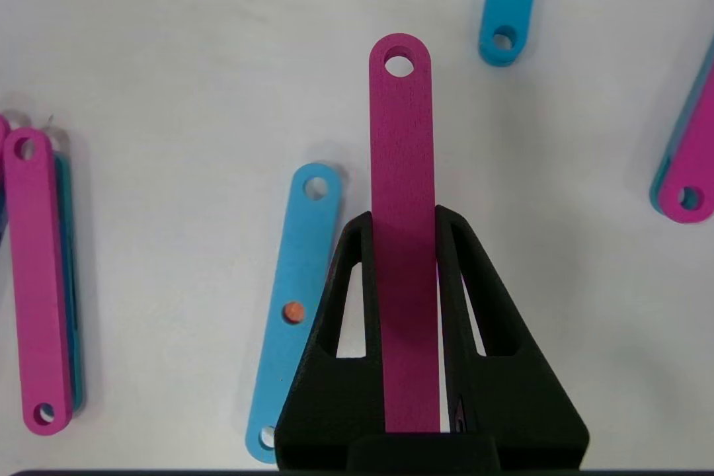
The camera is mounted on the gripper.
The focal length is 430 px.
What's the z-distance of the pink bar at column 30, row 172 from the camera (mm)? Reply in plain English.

In this image, the depth of the pink bar at column 30, row 172 is roughly 178 mm.

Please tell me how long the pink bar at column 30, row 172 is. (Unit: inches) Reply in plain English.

At its longest, the pink bar at column 30, row 172 measures roughly 5.0 in.

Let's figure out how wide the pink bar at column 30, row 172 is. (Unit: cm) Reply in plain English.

The pink bar at column 30, row 172 is approximately 2.1 cm in width.

